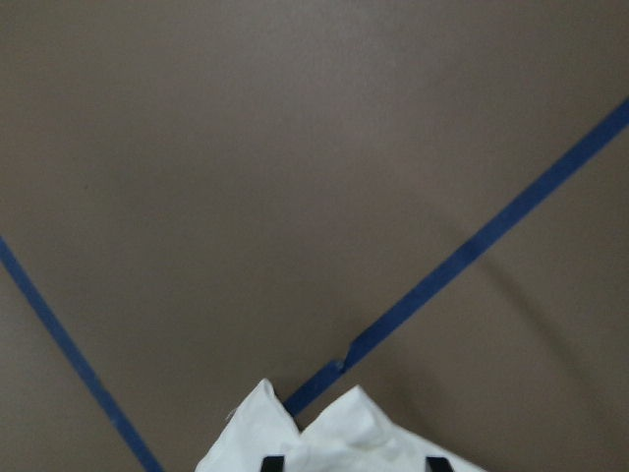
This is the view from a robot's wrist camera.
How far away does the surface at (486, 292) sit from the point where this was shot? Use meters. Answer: Approx. 0.226 metres
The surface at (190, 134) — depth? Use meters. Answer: Approx. 0.276 metres
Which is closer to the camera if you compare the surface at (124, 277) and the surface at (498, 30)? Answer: The surface at (498, 30)
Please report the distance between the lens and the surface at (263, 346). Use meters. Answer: Approx. 0.255 metres
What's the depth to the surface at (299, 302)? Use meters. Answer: Approx. 0.251 metres
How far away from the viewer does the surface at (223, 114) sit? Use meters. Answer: Approx. 0.271 metres
